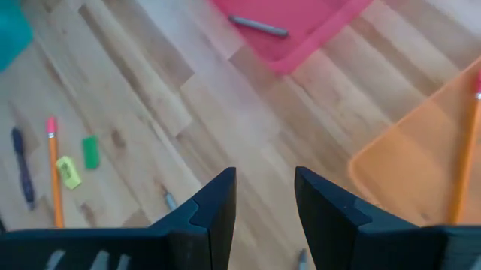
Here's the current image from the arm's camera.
fingertips to the orange pencil at (50, 122) (inches) = 16.6
jaw tips to the slim grey stick at (279, 32) forward along the gripper's axis (inches) = 9.1
the slim grey stick at (279, 32) L-R distance from jaws (inches) = right: 1.3
